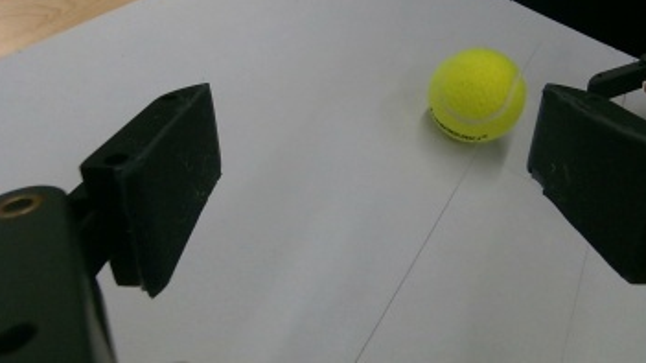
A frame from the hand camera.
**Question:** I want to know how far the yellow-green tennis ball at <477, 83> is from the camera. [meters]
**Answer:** 0.259

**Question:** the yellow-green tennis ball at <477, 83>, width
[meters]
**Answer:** 0.063

